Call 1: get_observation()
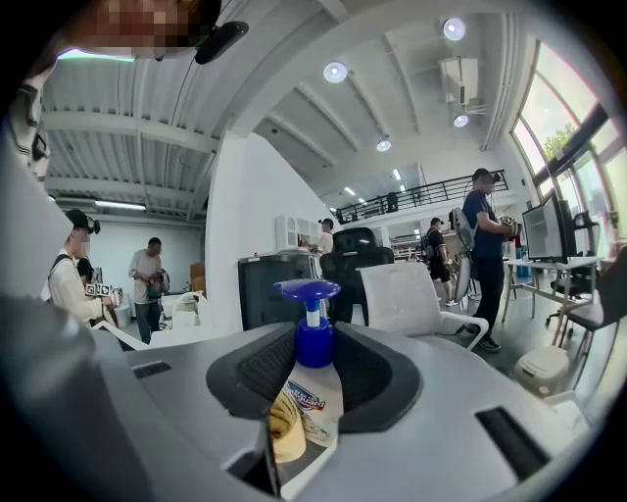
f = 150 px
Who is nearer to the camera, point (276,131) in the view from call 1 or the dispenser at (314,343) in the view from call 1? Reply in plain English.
Of point (276,131) in the view from call 1 and the dispenser at (314,343) in the view from call 1, the camera is closer to the dispenser at (314,343) in the view from call 1.
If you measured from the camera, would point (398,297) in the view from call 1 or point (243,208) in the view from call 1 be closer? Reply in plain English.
Out of point (398,297) in the view from call 1 and point (243,208) in the view from call 1, closest to the camera is point (398,297) in the view from call 1.
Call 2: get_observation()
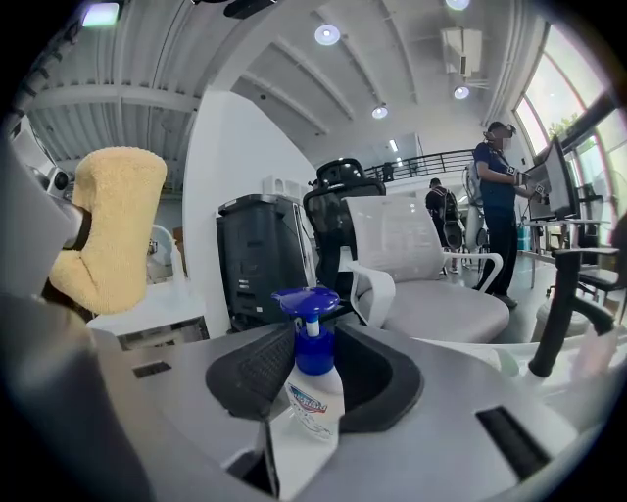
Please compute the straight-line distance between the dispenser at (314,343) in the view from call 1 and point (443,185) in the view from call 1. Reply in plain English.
As the crow flies, the dispenser at (314,343) in the view from call 1 to point (443,185) in the view from call 1 is 6.11 meters.
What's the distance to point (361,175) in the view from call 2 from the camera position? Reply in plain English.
The range from the camera to point (361,175) in the view from call 2 is 0.77 meters.
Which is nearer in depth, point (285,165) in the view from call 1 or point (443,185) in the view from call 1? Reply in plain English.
Comparing how far point (285,165) in the view from call 1 and point (443,185) in the view from call 1 are from the camera, the nearer is point (285,165) in the view from call 1.
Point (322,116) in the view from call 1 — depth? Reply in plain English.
The camera depth at point (322,116) in the view from call 1 is 3.76 meters.
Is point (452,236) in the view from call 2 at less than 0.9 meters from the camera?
no
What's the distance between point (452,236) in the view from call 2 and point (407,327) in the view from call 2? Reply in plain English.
Measured point to point, point (452,236) in the view from call 2 and point (407,327) in the view from call 2 are 2.56 meters apart.
